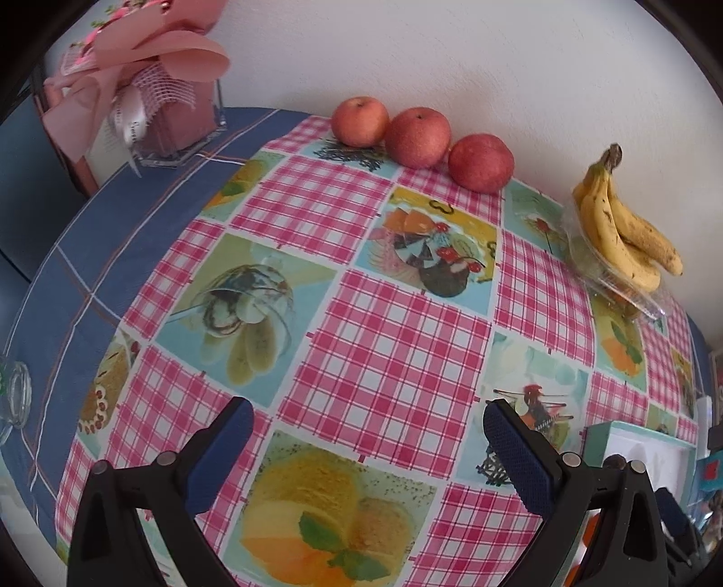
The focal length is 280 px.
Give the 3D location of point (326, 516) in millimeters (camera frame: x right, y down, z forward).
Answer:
(-25, 126, 142)

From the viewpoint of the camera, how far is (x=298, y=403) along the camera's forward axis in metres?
0.172

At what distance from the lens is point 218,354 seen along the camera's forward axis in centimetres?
17.9

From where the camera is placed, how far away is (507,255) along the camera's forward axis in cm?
24.1

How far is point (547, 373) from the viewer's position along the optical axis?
0.637 feet

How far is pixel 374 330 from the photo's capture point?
19.8cm

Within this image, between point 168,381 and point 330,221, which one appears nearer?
point 168,381

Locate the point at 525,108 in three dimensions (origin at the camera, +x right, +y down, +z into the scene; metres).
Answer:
(0.200, -0.264, 0.230)

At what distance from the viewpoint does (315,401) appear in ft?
0.572

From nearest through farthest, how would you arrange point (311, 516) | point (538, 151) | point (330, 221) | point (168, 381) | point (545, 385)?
1. point (311, 516)
2. point (168, 381)
3. point (545, 385)
4. point (330, 221)
5. point (538, 151)

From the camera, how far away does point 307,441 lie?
0.531ft

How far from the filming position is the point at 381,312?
20.4 cm

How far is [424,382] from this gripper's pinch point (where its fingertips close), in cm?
6.9

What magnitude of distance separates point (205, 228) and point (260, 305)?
0.363 feet

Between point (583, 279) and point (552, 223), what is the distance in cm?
8.9

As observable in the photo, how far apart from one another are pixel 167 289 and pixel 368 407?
194mm

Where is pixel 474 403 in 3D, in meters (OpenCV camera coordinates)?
(0.078, 0.062, 0.183)

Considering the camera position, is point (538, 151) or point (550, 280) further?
point (538, 151)

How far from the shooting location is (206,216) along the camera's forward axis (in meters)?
0.230

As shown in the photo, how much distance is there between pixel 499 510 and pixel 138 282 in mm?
359

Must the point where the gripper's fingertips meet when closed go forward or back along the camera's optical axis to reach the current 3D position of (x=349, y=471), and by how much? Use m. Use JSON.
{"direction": "forward", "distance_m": 0.026}

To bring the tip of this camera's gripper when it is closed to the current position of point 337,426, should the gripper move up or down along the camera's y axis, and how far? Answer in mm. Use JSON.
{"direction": "down", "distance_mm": 35}

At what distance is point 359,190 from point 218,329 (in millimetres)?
182

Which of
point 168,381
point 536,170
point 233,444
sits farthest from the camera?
point 536,170

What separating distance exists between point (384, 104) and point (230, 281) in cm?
31.6

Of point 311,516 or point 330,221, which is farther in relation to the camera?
point 330,221

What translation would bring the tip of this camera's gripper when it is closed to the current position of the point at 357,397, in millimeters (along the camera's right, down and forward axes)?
(-5, 18, 48)
